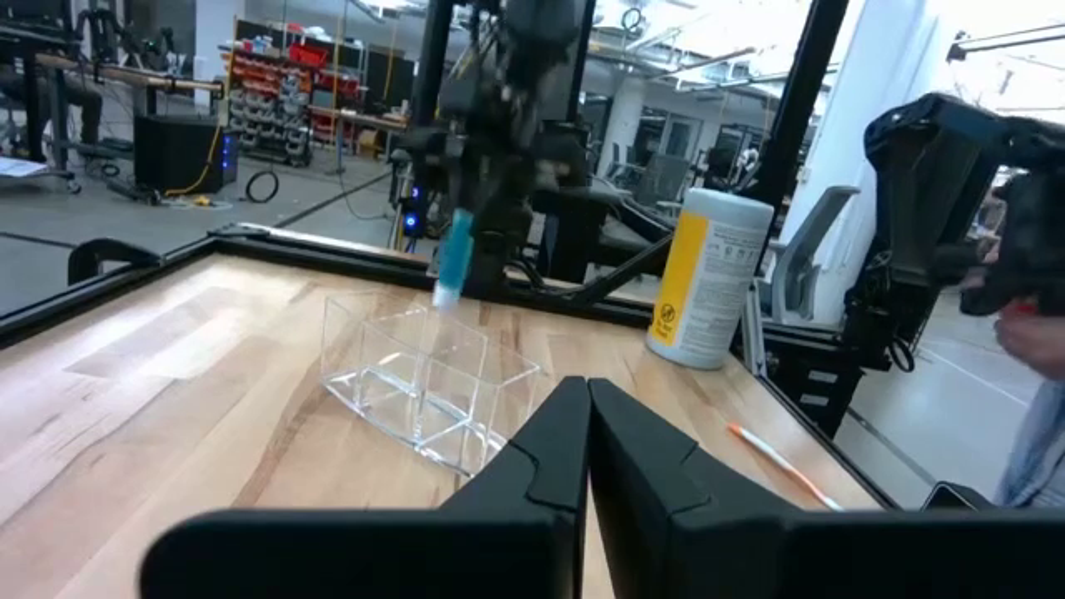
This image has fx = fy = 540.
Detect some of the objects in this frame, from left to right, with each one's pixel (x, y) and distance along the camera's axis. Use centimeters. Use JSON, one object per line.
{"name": "black computer tower", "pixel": [170, 152], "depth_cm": 308.9}
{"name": "red storage bin", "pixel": [305, 54], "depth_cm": 367.0}
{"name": "clear acrylic organizer", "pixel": [423, 376], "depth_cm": 40.1}
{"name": "white wipes canister", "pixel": [718, 240], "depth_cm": 52.4}

